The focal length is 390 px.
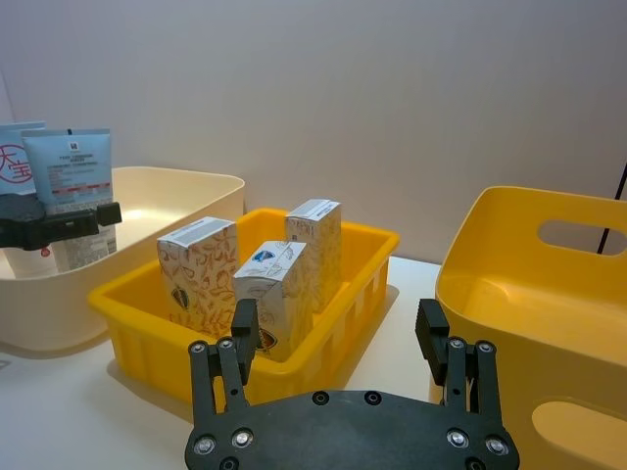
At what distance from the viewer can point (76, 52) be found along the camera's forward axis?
0.62 meters

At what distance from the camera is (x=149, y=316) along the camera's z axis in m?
0.26

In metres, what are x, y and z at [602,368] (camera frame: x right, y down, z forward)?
(0.126, 0.059, 0.167)

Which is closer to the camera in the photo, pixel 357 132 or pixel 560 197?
pixel 560 197

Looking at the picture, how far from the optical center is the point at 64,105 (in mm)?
674

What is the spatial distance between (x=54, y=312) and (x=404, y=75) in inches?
16.58

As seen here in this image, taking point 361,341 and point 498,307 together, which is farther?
point 498,307

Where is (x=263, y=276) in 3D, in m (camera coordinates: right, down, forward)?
(-0.034, 0.027, 0.250)

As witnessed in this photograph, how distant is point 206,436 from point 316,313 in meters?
0.28

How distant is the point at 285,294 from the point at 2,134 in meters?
0.34

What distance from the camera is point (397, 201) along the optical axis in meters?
0.50

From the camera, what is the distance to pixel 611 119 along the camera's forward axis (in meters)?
0.38

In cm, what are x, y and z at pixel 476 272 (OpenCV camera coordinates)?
(19.0, 4.5, 45.1)

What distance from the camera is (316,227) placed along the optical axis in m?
0.35

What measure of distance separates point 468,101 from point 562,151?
0.371ft

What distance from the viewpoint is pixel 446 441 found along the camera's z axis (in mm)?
105

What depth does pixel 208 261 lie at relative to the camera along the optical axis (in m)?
0.32

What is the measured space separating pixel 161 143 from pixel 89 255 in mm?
311

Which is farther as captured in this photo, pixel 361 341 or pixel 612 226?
pixel 612 226

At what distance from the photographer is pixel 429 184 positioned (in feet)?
1.56

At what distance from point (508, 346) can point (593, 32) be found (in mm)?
354

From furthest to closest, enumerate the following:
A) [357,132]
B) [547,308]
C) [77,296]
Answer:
[357,132], [547,308], [77,296]

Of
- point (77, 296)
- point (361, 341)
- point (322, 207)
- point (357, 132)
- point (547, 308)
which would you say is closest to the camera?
point (77, 296)
